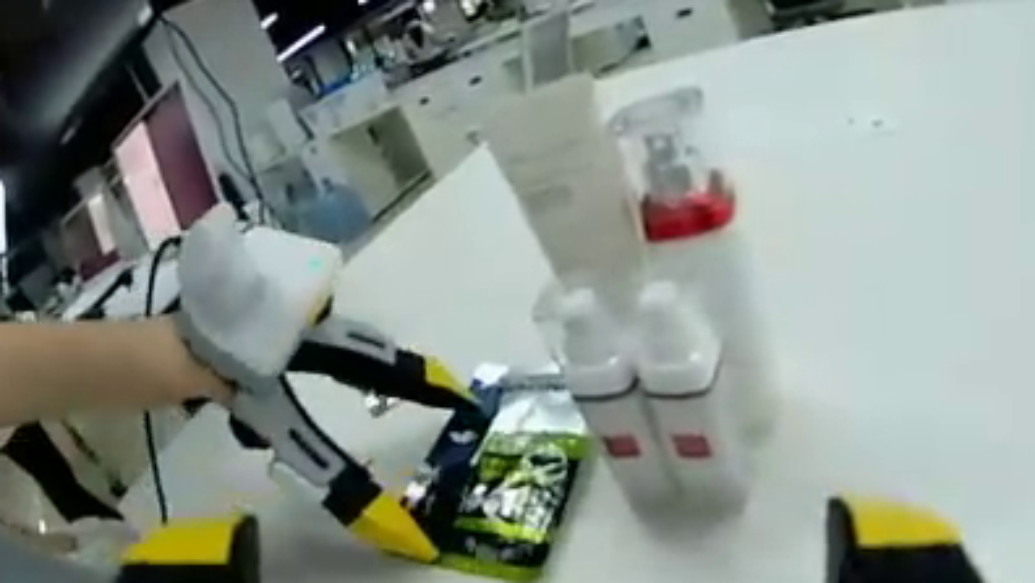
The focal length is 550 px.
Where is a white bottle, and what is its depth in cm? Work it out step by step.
Pixel: (693, 414)
Edge pixels: (650, 404), (724, 387)
Apparent size = √((724 − 650)² + (404 − 387)²) = 76 px
True size ≈ 2.8 cm
Depth = focal length × true size ÷ apparent size = 550 × 2.8 ÷ 76 = 20.3 cm
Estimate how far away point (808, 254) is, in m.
0.35
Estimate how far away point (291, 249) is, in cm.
24.4
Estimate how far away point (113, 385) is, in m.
0.22
